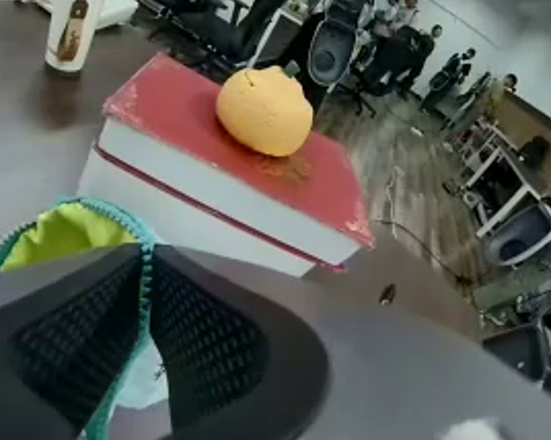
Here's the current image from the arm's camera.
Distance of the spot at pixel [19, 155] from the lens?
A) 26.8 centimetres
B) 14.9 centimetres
A
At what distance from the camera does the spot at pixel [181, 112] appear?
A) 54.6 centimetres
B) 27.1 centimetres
B
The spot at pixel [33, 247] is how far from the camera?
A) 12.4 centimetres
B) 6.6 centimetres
A
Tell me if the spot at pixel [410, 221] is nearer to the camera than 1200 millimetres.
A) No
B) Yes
A
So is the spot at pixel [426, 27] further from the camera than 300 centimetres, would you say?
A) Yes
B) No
A
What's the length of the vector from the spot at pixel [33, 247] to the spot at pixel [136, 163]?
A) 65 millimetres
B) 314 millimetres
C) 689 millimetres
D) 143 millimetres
D
